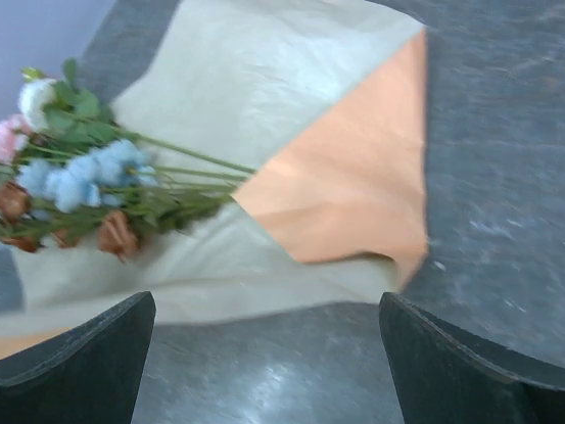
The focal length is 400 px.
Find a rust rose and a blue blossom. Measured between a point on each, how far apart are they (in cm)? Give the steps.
Rust rose: pixel (116, 240), depth ~ 43.1 cm
Blue blossom: pixel (33, 174), depth ~ 49.9 cm
Gap in the image plane ~ 15.8 cm
Depth gap = 49.9 - 43.1 = 6.8 cm
Distance = sqrt(gap in the image plane**2 + depth gap**2) = sqrt(15.8**2 + 6.8**2) = 17.2 cm
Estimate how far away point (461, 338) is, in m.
0.097
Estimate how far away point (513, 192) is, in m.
0.369
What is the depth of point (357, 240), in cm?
37.9
